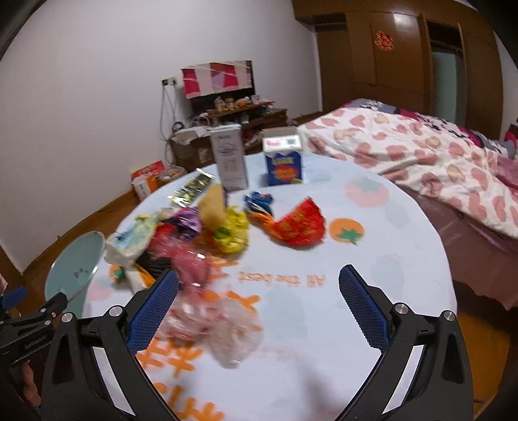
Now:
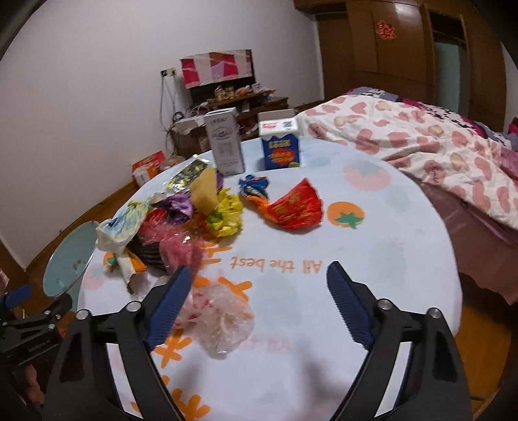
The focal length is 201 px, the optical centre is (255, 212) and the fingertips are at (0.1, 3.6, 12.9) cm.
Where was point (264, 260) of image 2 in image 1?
[271, 275]
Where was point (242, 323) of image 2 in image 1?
[252, 335]
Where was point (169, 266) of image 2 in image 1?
[183, 282]
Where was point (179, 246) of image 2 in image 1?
[190, 262]
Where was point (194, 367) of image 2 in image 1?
[207, 376]
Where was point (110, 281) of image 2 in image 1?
[117, 293]
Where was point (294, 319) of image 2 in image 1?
[301, 330]
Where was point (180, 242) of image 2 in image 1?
[191, 258]
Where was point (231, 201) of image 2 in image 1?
[239, 219]
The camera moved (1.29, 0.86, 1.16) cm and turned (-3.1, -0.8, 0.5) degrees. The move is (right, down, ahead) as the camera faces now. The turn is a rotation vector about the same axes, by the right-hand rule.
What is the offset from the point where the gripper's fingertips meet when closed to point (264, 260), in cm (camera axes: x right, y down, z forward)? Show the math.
Match in image 1: (271, 275)
Lens distortion: small
With the camera's turn undone = (271, 275) rotated by (3.1, 0.8, -0.5) degrees = (274, 263)
Disparity in x = 274 - 264 = 10 px
Pixels from centre = 274 - 255 = 19 px
Depth = (focal length * move right - pixels from centre * move ahead) / disparity = (201 * 1.29 - 19 * 1.16) / 10 = (259.29 - 22.04) / 10 = 237.25 / 10 = 23.7 cm
Right of the camera = (x - centre x) * depth / focal length = (264 - 255) * 23.7 / 201 = 1.1 cm
Down from the camera = (y - centre y) * depth / focal length = (260 - 212) * 23.7 / 201 = 5.7 cm
From the fingertips = (right, down, depth) - fingertips = (1.1, 5.7, 23.7) - (0.1, 3.6, 12.9) = (1.0, 2.1, 10.8) cm
Between the fingers? no
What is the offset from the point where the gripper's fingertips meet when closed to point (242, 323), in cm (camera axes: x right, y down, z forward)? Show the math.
Match in image 1: (252, 335)
Lens distortion: too large to triangulate
Depth by eye ~ 16.6 cm
Right of the camera ~ -1.3 cm
Down from the camera ~ 10.3 cm
From the fingertips = (right, down, depth) - fingertips = (-1.3, 10.3, 16.6) - (0.1, 3.6, 12.9) = (-1.4, 6.7, 3.7) cm
Between the fingers? no
